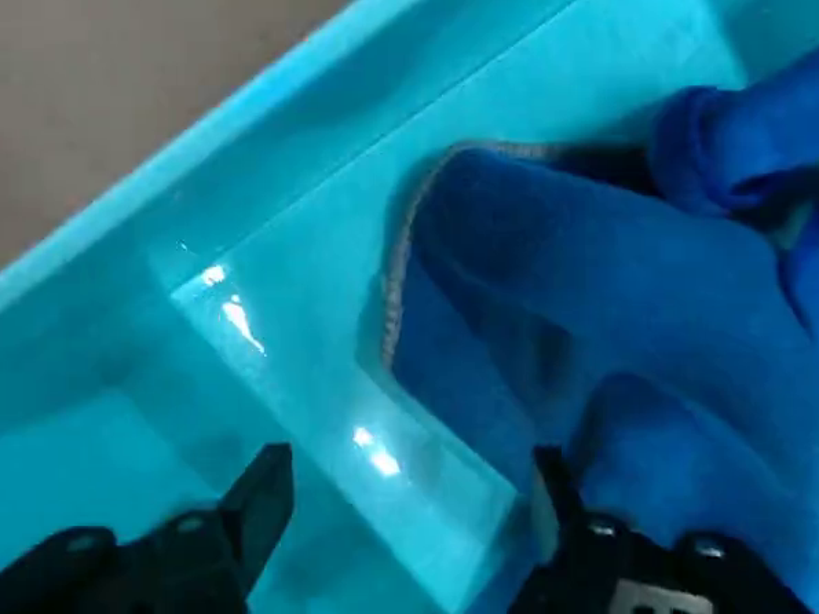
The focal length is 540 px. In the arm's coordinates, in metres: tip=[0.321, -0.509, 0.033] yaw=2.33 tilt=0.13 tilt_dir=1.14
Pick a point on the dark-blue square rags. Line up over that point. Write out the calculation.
Dark-blue square rags: at (618, 325)
Going straight down, the gripper lands at: (416, 410)
Offset right in the image ≈ 0.055 m
Offset up in the image ≈ 0.044 m
Image right, in the arm's axes = (cos(yaw), sin(yaw)) = (cos(2.33), sin(2.33)) = (-0.688, 0.725)
Image up, in the arm's axes = (-sin(yaw), cos(yaw)) = (-0.725, -0.688)
Move = offset right * image right + offset up * image up = 0.055 * (-0.688, 0.725) + 0.044 * (-0.725, -0.688) = (-0.070, 0.010) m
New position = tip + move = (0.321, -0.509) + (-0.070, 0.010) = (0.251, -0.499) m
Distance to move = sqrt((-0.070)^2 + 0.010^2) = 0.071 m
Already lined up (within 0.02 m)? 0.071 >= 0.02, so no
